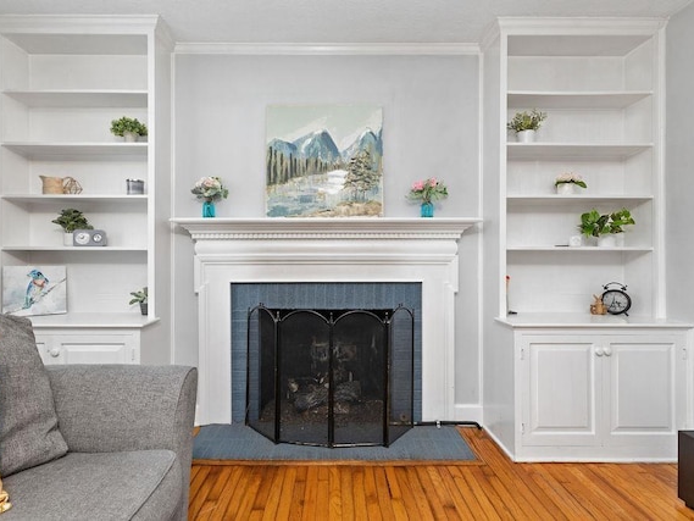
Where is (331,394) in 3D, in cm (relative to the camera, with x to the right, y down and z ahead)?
(-9, 79, 278)

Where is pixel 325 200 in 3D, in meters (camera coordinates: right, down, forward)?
(-0.15, -0.40, 3.21)

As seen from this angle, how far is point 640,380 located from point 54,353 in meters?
3.30

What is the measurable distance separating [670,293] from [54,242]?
3957 millimetres

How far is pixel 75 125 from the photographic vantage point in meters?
3.23

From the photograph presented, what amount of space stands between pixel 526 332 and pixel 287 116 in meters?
2.06

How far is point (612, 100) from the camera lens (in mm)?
3044

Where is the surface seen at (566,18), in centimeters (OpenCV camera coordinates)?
(134, -147, 285)

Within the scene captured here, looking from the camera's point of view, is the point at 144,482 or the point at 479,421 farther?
the point at 479,421

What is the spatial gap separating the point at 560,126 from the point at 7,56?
361 cm

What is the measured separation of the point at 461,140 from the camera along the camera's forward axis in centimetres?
324

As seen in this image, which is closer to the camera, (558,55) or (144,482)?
(144,482)

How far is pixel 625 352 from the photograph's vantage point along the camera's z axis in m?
2.62

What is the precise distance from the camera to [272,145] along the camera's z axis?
3.22 m

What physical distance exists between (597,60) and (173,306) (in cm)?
333

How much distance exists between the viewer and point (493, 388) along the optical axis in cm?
300

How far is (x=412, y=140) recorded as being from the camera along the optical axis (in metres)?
3.24

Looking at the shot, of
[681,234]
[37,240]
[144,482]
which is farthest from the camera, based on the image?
[37,240]

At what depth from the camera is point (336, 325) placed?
2.87 m

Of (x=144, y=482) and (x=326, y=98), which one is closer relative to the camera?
(x=144, y=482)

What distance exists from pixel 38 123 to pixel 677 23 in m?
4.08

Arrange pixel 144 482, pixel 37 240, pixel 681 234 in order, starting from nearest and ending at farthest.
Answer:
pixel 144 482
pixel 681 234
pixel 37 240

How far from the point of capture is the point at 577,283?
3211 millimetres
